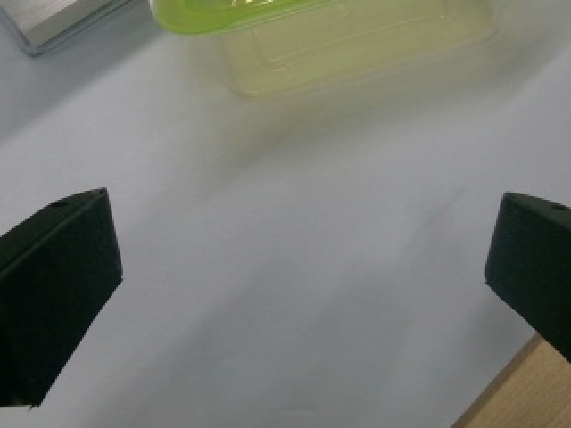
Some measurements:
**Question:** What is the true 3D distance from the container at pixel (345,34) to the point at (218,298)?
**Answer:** 136 mm

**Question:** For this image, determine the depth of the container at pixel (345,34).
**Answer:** 184 mm

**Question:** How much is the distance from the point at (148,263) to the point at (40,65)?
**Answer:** 141 mm

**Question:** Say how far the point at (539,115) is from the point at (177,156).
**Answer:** 145 mm

